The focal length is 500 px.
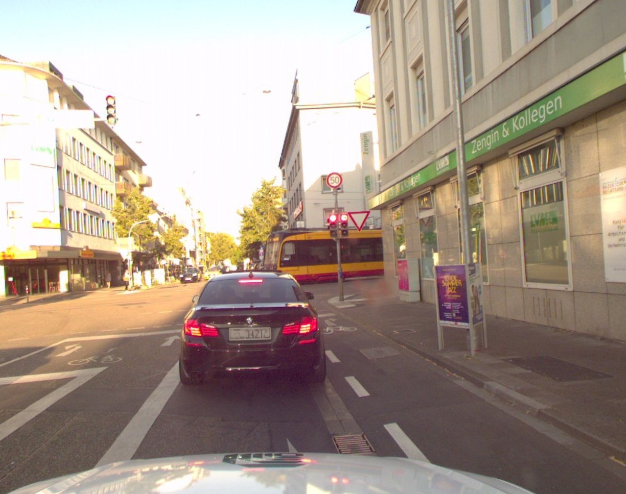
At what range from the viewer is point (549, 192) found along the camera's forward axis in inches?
395

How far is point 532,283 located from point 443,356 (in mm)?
3459

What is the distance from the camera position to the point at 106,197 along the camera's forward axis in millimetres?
48109

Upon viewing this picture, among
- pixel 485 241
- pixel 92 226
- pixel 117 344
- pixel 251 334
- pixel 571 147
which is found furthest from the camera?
pixel 92 226

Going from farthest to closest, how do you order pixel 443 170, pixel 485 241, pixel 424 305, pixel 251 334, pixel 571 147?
pixel 424 305 → pixel 443 170 → pixel 485 241 → pixel 571 147 → pixel 251 334

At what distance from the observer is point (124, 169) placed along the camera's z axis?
54465mm

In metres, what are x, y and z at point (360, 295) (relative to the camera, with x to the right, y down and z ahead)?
(1.75, 1.93, 20.20)

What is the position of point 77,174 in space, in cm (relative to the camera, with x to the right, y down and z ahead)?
(-2013, -603, 4016)

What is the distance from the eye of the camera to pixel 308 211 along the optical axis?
4727 cm

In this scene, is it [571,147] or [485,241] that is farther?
[485,241]

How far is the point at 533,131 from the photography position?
873 centimetres

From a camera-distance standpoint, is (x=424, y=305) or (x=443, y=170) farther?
(x=424, y=305)

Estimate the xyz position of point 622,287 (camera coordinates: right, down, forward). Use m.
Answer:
(4.19, 0.57, 7.38)

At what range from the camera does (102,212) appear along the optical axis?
46.7 m

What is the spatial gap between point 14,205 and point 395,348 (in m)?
33.4

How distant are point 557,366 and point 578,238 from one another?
9.73 ft

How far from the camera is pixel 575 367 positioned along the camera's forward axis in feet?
19.7

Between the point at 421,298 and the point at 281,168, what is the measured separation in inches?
2449

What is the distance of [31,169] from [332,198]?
25907mm

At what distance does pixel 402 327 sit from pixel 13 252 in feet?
98.8

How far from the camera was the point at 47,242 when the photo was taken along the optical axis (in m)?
34.1

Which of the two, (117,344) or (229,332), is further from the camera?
(117,344)

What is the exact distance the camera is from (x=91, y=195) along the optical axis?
144 ft
